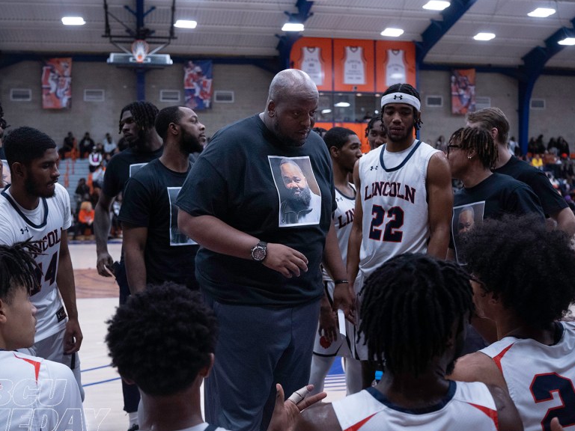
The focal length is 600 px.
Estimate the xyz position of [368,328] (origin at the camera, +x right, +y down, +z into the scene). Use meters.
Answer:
(0.22, 0.30, 1.62)

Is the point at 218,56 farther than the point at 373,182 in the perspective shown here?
Yes

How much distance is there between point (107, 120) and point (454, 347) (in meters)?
20.8

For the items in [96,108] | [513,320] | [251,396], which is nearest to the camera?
[513,320]

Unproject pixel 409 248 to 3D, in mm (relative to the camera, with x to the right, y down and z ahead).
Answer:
(705, 188, 3510)

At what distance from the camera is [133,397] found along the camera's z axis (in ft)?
12.2

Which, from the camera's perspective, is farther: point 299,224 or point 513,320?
point 299,224

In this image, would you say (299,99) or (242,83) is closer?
(299,99)

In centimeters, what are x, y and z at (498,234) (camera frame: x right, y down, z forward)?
(72, 7, 209)

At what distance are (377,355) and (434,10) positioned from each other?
1972 centimetres

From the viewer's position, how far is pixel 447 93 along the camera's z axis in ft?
77.1

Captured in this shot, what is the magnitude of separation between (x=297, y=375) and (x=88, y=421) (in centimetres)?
184

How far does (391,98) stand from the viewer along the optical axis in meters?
3.66

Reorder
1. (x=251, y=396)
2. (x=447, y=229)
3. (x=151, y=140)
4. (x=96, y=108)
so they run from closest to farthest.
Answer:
1. (x=251, y=396)
2. (x=447, y=229)
3. (x=151, y=140)
4. (x=96, y=108)

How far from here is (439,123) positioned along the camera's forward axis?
2334 centimetres

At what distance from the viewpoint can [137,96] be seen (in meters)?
20.6

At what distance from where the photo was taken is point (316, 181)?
2835mm

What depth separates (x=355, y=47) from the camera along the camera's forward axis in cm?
2121

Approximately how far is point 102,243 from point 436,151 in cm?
242

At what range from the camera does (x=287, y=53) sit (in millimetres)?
20156

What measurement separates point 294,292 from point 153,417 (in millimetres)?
1294

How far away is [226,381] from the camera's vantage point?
2.61m

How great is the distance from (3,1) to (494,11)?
15.2 metres
